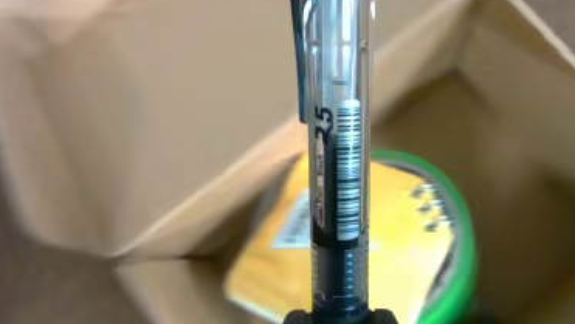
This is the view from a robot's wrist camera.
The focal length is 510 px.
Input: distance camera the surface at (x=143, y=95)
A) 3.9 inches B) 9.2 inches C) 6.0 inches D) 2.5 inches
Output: B)
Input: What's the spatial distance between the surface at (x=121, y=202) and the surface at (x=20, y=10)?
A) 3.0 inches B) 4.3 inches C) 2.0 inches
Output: B)
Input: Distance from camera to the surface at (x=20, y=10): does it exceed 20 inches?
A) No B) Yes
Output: A)
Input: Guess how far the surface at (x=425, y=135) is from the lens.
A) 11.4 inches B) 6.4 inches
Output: A)
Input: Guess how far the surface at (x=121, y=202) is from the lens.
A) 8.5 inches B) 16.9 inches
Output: A)
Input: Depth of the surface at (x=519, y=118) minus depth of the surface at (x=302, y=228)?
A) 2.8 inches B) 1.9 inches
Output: B)
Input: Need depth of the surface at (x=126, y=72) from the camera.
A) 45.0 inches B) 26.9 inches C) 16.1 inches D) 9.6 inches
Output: D)
